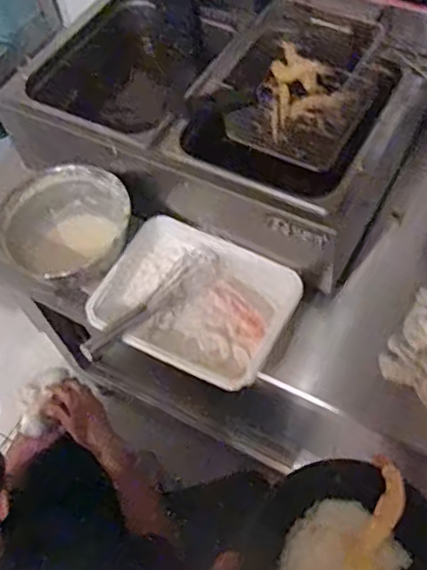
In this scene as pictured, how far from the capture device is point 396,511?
530mm

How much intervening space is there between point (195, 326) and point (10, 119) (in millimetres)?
449

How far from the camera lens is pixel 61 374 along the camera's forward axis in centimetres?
126.1

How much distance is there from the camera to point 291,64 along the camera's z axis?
901 millimetres

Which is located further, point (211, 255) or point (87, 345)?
point (211, 255)

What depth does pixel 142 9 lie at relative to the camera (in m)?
1.022

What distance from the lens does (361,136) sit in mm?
821

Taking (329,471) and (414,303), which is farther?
(414,303)

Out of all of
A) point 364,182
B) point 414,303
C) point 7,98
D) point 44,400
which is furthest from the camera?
point 44,400

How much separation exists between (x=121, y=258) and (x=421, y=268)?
1.705 feet

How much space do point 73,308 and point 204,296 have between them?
19.8 centimetres

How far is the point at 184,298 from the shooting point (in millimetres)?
909

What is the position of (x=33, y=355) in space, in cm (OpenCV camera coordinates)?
(-55.6, 21.7, 191.4)

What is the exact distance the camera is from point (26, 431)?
124.3 centimetres

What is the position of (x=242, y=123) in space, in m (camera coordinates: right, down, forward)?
(0.042, -0.231, 0.847)

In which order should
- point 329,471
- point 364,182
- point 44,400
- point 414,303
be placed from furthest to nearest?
point 44,400 > point 414,303 > point 364,182 > point 329,471

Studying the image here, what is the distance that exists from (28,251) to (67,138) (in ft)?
0.652

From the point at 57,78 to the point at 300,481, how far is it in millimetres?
747

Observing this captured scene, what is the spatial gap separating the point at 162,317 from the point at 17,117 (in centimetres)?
40.1

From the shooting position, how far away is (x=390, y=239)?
3.452ft

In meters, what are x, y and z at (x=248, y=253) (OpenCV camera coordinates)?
(0.052, -0.047, 0.887)

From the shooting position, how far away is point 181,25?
1.004 m

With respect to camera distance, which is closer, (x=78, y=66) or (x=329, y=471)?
(x=329, y=471)
